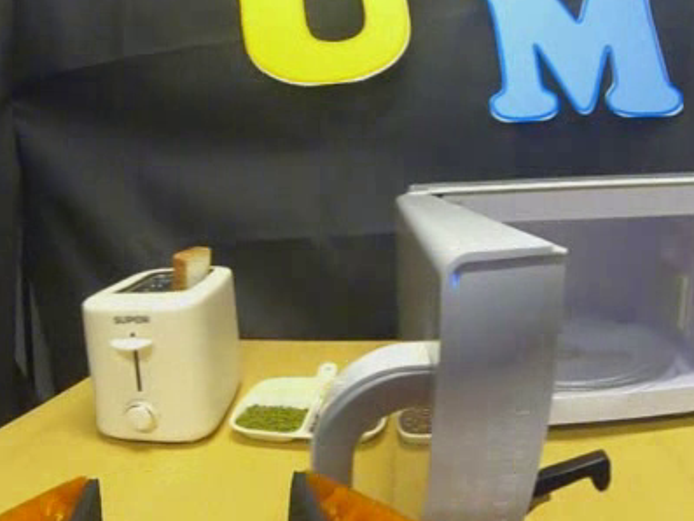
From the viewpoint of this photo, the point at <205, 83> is 34.6 in away.
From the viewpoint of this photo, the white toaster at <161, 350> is 19.3 in away.
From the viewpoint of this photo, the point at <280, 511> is 15.2 in away.
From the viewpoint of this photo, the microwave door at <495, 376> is 5.3 in away.
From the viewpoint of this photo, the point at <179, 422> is 19.7 in away.
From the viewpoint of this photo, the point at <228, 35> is 34.2 in away.
